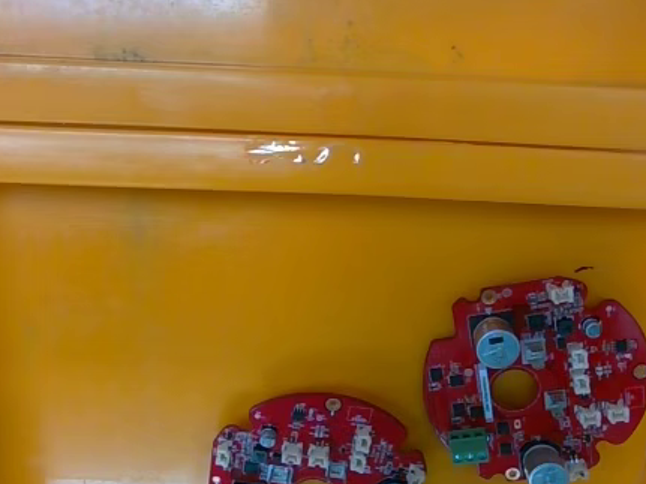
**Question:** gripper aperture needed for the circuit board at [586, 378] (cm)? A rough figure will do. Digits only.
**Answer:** 8

